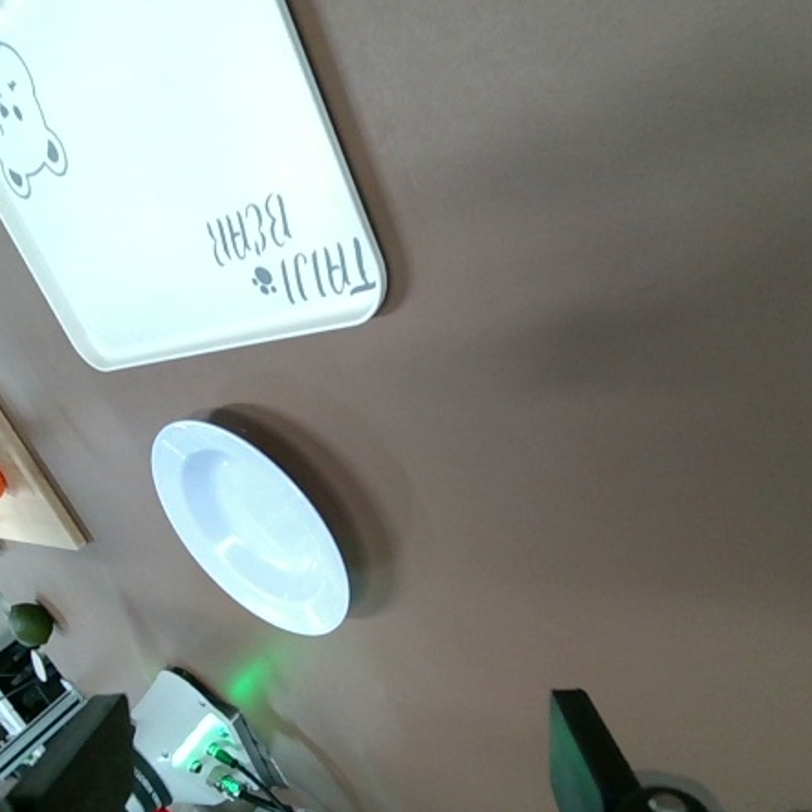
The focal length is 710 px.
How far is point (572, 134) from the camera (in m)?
0.304
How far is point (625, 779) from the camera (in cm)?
11.5
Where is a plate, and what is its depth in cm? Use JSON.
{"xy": [252, 530], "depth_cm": 65.0}
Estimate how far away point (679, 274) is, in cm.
30.8
